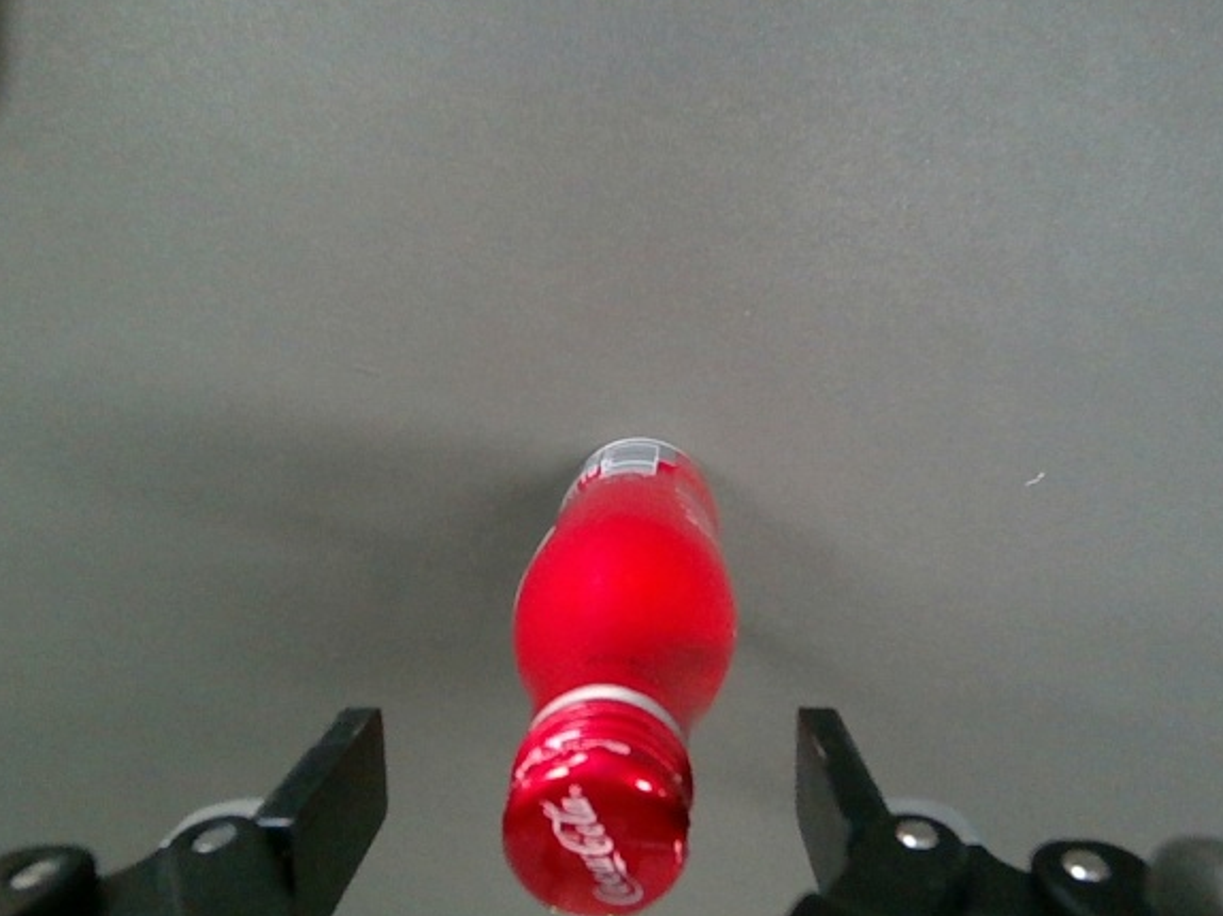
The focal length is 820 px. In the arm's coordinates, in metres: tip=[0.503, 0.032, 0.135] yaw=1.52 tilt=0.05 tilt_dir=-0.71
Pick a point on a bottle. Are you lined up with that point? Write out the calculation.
Bottle: pixel (627, 601)
Where the gripper would land: (580, 732)
Error right in the picture ≈ 0.009 m
Error up in the picture ≈ 0.019 m
Picture right, in the arm's axes = (cos(yaw), sin(yaw)) = (cos(1.52), sin(1.52)) = (0.051, 0.999)
Picture up, in the arm's axes = (-sin(yaw), cos(yaw)) = (-0.999, 0.051)
Move = error right × picture right + error up × picture up = 0.009 × (0.051, 0.999) + 0.019 × (-0.999, 0.051) = (-0.019, 0.010) m
Goal = tip + move = (0.503, 0.032) + (-0.019, 0.010) = (0.484, 0.042) m
Distance to move = √((-0.019)² + 0.010²) = 0.021 m
Lined up (within 0.02 m)? 0.021 ≥ 0.02, so no
